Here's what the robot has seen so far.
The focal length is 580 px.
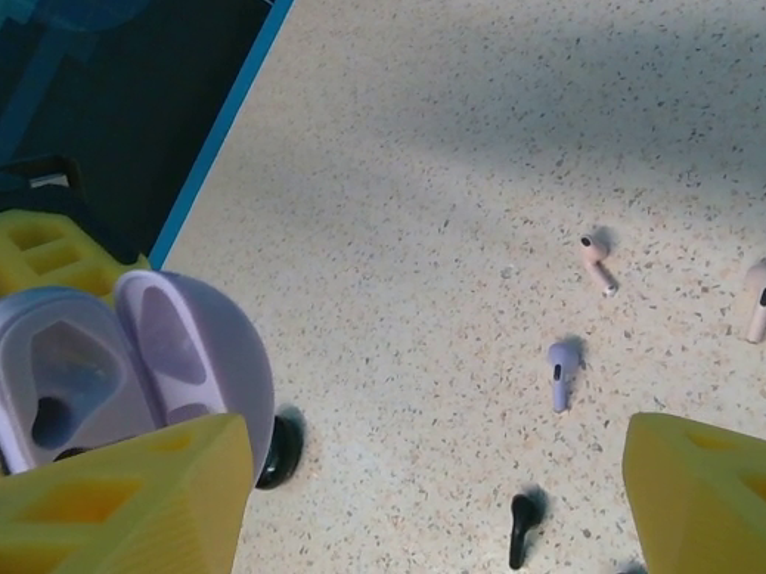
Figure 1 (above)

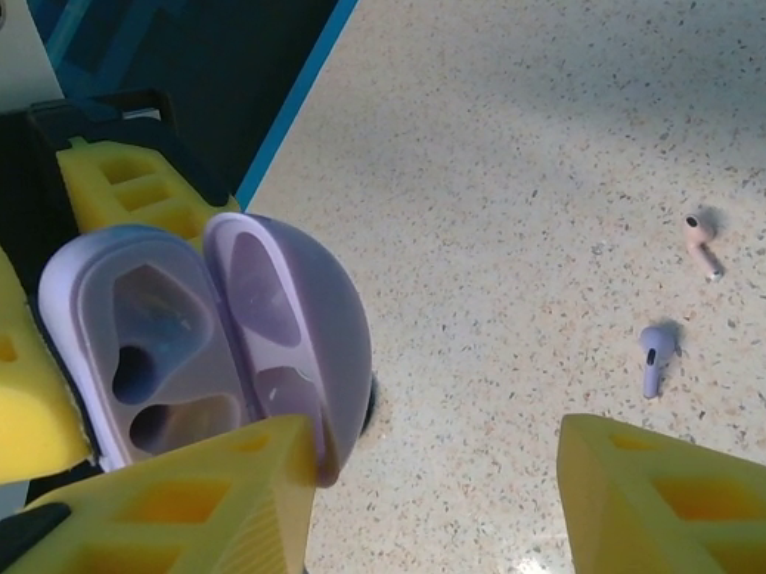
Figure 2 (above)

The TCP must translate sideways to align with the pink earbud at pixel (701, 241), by 12.7 cm right.
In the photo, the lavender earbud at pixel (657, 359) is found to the right of the gripper.
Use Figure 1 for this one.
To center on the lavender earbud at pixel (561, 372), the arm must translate right.
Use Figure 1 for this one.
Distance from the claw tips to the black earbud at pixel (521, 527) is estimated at 20.5 cm.
